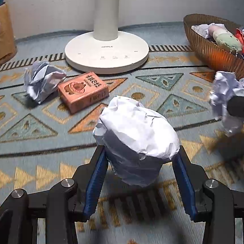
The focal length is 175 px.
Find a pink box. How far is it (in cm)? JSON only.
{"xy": [83, 91], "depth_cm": 20.9}
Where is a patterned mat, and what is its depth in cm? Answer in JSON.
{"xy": [12, 142], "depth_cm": 16.3}
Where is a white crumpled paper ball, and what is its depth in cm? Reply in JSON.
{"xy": [138, 142], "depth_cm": 9.1}
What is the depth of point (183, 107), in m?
0.237
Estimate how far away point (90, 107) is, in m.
0.218
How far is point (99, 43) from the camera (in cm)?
31.4
